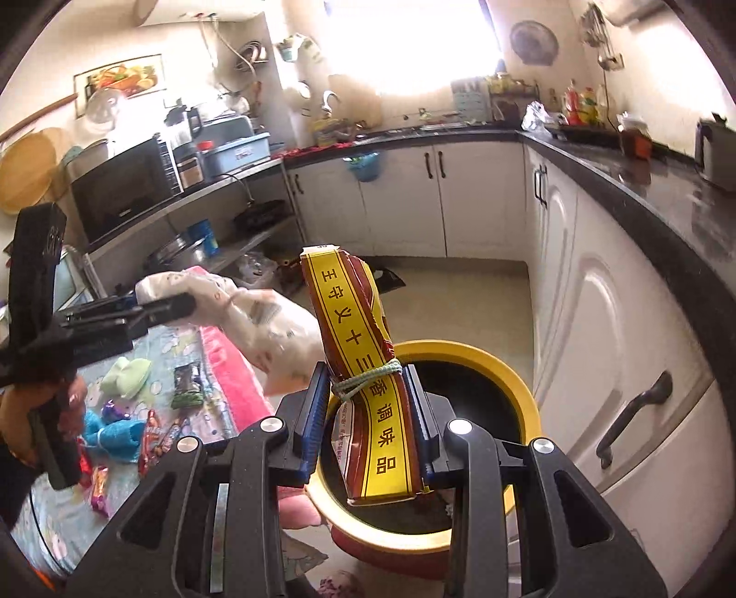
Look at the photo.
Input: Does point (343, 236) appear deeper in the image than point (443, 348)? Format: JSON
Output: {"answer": true}
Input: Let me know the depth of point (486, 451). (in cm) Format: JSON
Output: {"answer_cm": 6}
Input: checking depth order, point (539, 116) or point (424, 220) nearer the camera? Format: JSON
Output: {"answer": "point (539, 116)"}
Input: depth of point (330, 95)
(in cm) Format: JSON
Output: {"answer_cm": 137}
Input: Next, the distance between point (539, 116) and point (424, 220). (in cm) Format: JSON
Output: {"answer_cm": 79}
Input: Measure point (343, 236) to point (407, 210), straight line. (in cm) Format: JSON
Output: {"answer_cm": 43}
